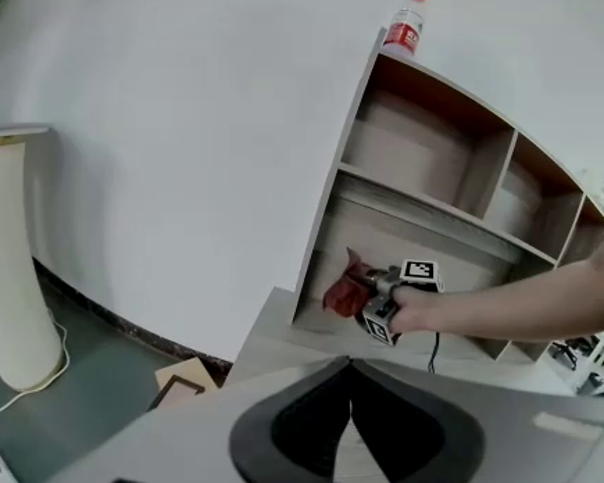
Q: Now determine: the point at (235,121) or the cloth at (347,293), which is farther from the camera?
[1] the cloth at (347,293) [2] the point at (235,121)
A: [2] the point at (235,121)
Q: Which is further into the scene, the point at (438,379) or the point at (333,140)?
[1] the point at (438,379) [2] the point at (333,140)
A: [2] the point at (333,140)
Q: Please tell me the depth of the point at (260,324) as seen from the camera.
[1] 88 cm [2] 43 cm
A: [2] 43 cm
